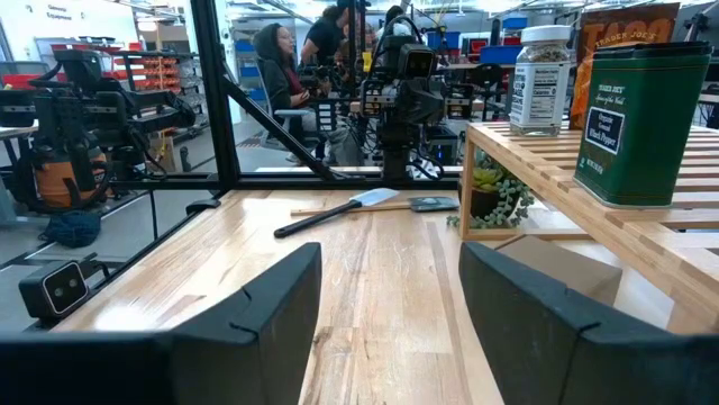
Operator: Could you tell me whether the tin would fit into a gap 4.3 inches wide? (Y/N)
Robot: Y
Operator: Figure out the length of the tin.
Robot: About 3.2 inches
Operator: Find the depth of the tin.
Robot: About 7.1 inches
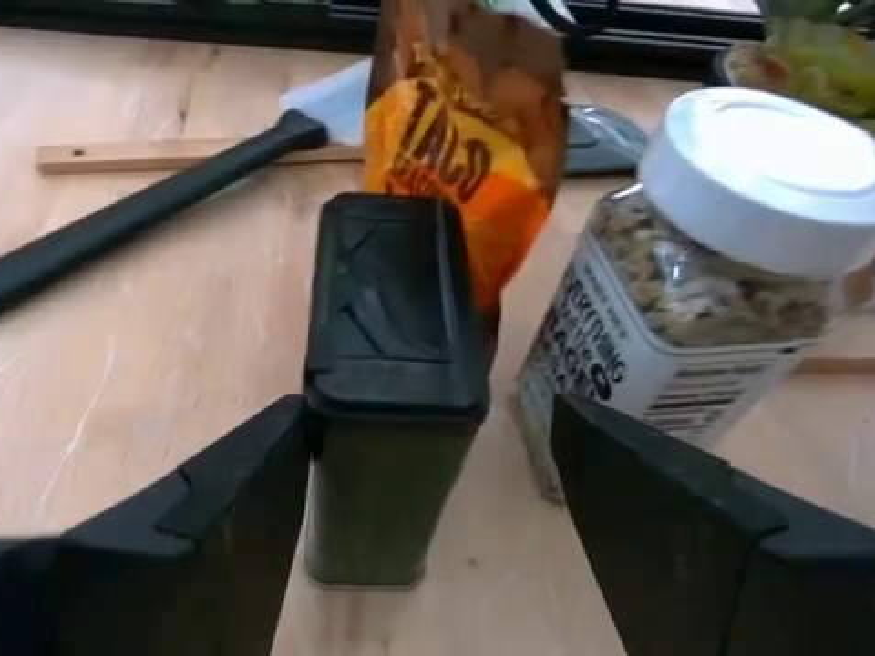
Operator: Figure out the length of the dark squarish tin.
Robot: About 3.7 inches
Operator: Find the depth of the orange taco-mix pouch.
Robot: About 5.7 inches
